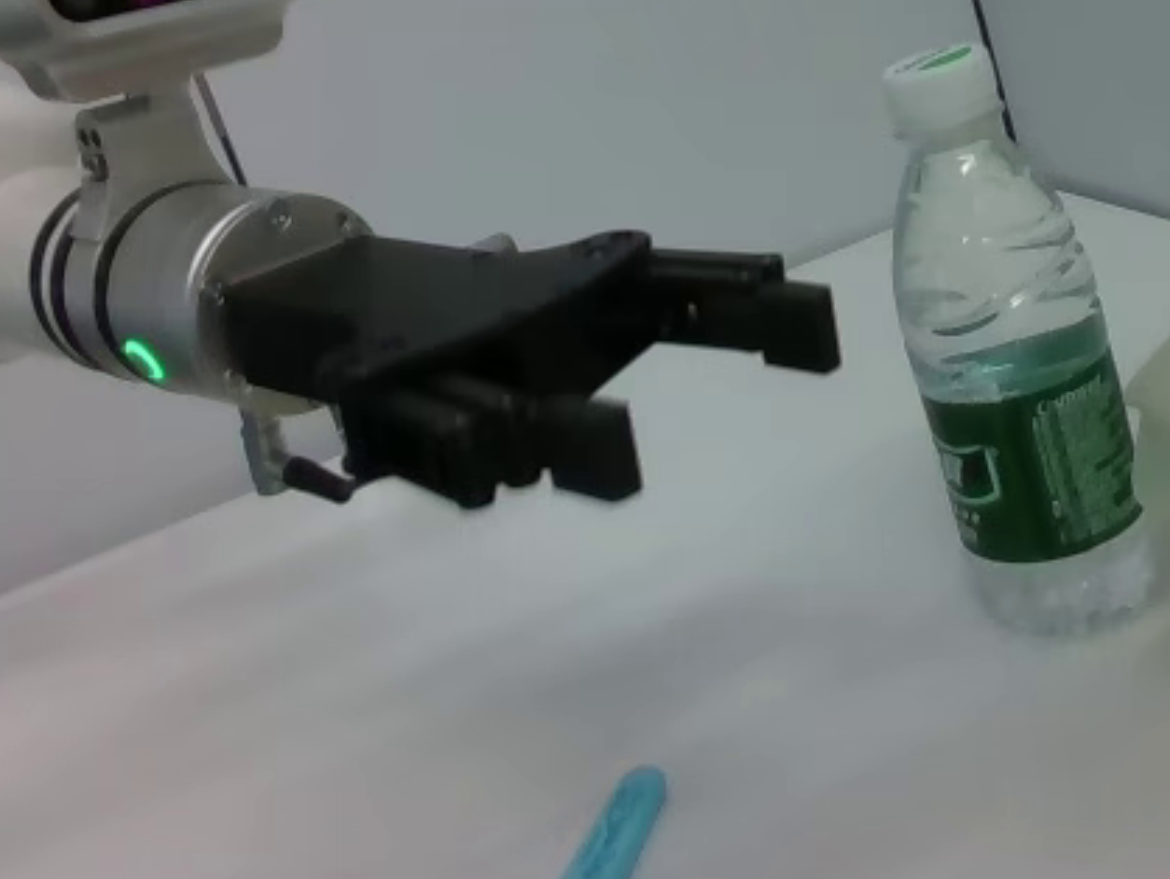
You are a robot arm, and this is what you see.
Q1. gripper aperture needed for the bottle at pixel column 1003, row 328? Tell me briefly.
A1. 6 cm, roughly.

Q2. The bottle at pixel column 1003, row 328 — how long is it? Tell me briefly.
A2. I'd put the bottle at pixel column 1003, row 328 at 18 cm.

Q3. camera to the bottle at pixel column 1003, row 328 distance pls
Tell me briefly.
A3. About 48 cm.

